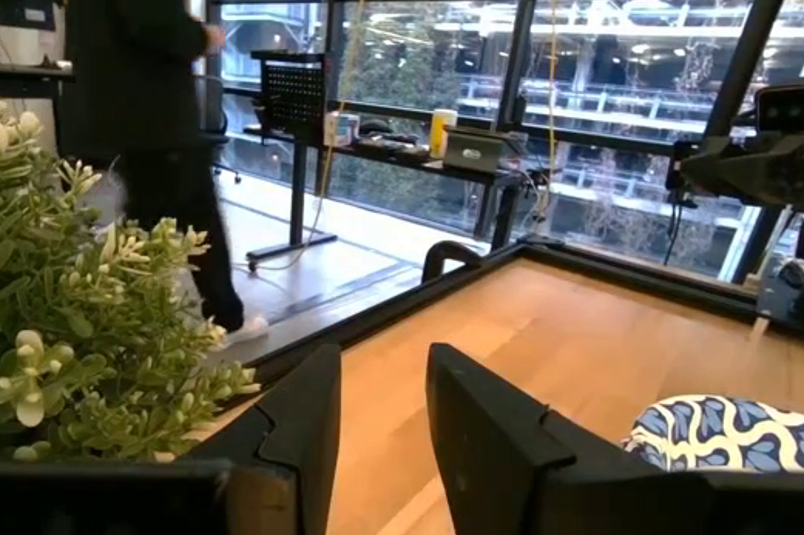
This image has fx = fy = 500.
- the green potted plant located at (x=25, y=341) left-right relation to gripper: left
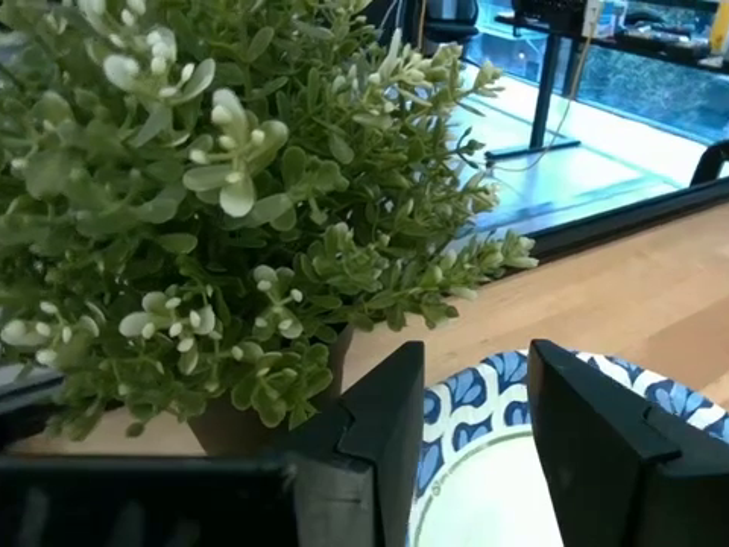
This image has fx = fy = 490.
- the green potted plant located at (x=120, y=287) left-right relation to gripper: left
